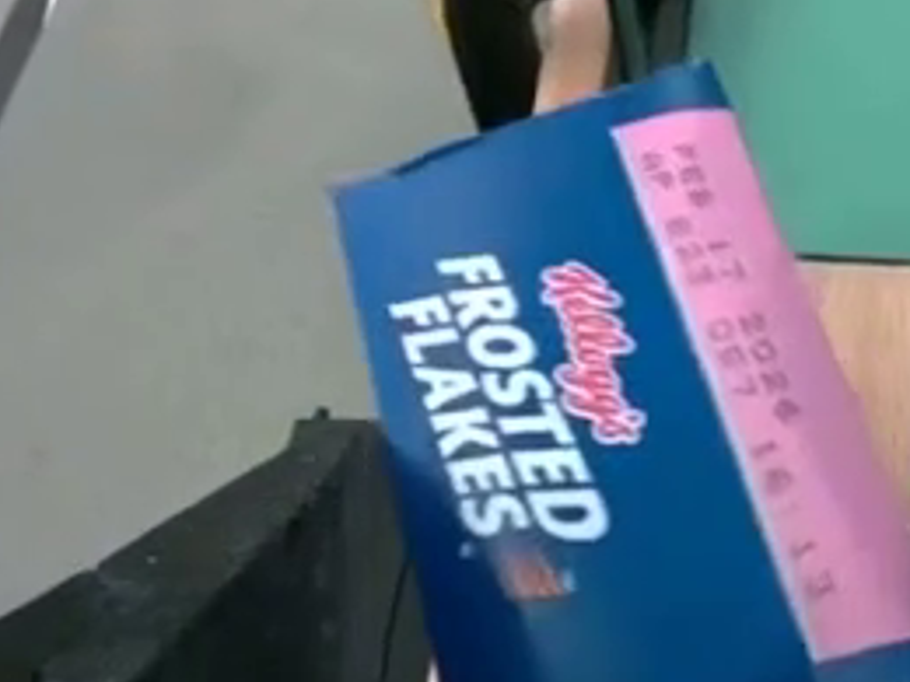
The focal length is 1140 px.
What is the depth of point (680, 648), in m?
0.087
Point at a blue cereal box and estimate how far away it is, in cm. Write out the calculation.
Position in the image: (687, 627)
Edge pixels: (416, 556), (857, 409)
Size in the image = √((857 − 416)² + (556 − 409)²) = 465 px
Real size ≈ 3.9 cm
Distance = focal length × real size ÷ size in the image = 1140 × 3.9 ÷ 465 = 9.6 cm
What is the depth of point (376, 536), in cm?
10.6
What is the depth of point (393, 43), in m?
1.563
